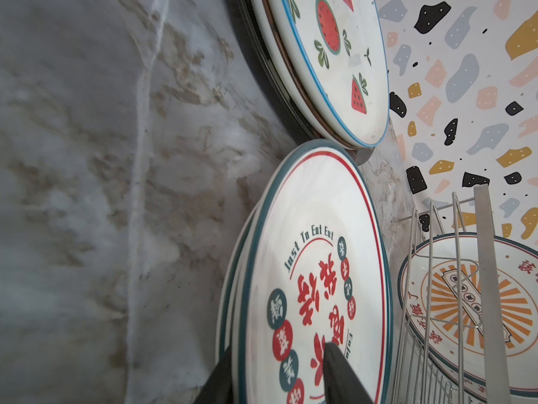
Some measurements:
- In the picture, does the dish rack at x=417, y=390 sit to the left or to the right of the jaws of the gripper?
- right
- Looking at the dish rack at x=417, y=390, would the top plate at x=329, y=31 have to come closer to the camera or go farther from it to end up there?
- farther
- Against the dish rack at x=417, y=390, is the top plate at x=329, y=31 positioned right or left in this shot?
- left
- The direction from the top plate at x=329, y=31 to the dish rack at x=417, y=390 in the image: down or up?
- down
